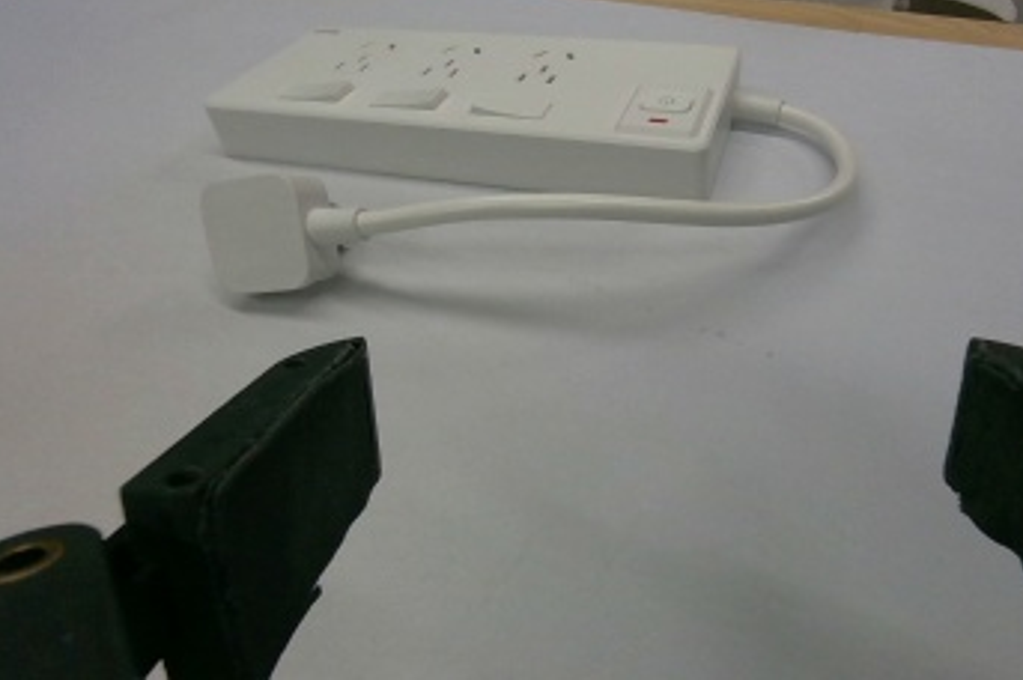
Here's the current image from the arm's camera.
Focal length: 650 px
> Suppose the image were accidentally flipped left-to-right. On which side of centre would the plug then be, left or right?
right
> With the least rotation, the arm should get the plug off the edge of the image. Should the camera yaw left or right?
right
